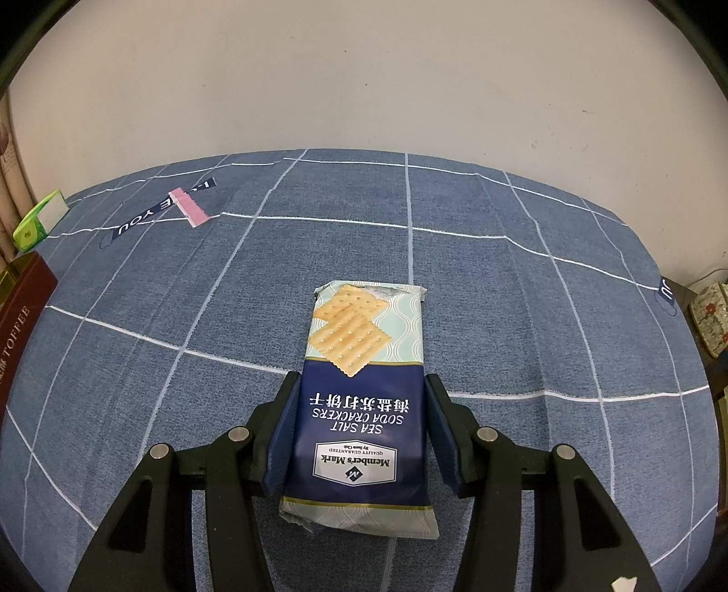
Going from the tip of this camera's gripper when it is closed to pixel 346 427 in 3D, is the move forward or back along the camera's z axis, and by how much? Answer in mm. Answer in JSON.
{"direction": "back", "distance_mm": 31}

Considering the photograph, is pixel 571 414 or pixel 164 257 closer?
pixel 571 414

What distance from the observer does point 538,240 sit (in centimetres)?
20.6

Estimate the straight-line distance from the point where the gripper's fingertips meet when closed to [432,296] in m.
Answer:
0.069

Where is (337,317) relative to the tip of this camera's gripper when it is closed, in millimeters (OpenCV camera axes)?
(-13, -33, 3)

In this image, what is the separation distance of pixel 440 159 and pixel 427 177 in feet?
0.212

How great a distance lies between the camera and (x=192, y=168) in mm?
307

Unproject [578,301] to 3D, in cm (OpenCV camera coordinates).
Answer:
(16.1, -0.6, 16.4)

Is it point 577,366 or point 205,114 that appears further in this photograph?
point 205,114

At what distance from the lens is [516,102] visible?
0.226 m

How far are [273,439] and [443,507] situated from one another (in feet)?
0.248

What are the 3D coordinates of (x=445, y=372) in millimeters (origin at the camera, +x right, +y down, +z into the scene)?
(41, 31, 132)

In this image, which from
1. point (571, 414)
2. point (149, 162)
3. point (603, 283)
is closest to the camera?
point (571, 414)

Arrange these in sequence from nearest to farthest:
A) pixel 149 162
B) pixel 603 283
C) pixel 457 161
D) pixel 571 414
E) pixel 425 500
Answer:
pixel 425 500, pixel 571 414, pixel 603 283, pixel 457 161, pixel 149 162

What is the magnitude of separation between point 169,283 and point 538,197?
1.222 ft

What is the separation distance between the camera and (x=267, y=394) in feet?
0.403

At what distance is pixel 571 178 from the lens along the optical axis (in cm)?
27.0

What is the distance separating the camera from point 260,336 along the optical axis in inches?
5.61

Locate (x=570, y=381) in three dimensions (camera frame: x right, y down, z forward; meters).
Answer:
(0.120, 0.042, 0.125)

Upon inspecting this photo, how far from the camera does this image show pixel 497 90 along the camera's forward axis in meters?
0.222

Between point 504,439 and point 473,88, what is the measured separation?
0.342 metres

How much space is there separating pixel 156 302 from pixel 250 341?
8.7cm

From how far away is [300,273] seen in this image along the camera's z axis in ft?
0.565

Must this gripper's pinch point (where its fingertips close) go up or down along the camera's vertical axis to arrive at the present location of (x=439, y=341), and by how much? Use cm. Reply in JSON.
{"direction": "up", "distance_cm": 2.0}

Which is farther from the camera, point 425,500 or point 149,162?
point 149,162

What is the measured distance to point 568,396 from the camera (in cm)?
12.0

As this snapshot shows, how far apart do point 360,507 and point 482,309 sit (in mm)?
126
